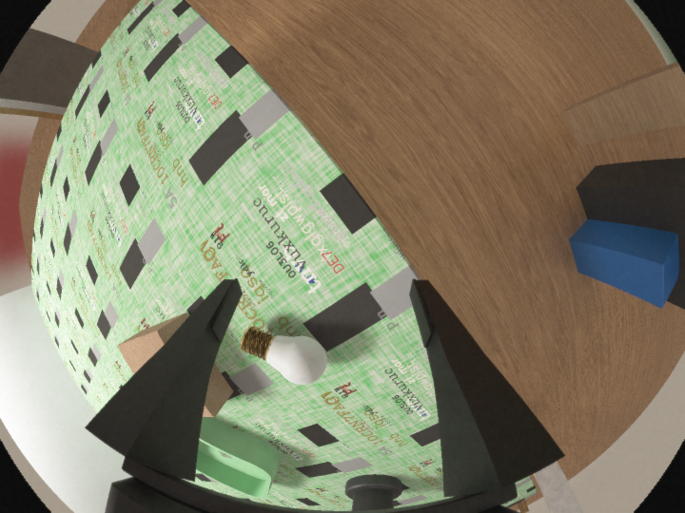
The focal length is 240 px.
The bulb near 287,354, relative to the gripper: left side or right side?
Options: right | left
left
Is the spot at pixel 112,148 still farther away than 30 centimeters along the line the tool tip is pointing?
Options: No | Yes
No
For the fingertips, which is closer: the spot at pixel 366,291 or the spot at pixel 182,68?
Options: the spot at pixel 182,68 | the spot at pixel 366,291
the spot at pixel 366,291
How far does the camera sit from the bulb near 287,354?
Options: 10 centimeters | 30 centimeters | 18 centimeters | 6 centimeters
18 centimeters
